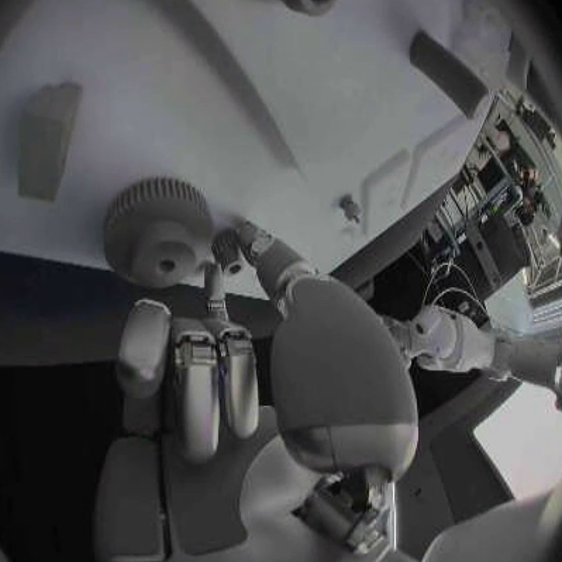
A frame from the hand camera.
Question: camera to the small toothed gear at (157, 226) distance pls
[cm] Answer in JSON.
Answer: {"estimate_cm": 7.2}

Question: camera to the surface at (392, 195) distance pls
[cm] Answer in JSON.
Answer: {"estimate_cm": 18.3}

Question: camera to the surface at (161, 271) distance pls
[cm] Answer in JSON.
Answer: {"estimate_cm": 8.4}

Question: camera to the surface at (306, 247) distance pls
[cm] Answer in JSON.
Answer: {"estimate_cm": 20.3}

Question: camera to the surface at (213, 135) distance pls
[cm] Answer in JSON.
Answer: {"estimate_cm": 7.0}

Question: camera to the surface at (259, 179) distance pls
[cm] Answer in JSON.
Answer: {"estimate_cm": 10.3}

Question: What distance is the surface at (314, 186) from the camera at? [cm] Answer in JSON.
Answer: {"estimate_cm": 13.1}

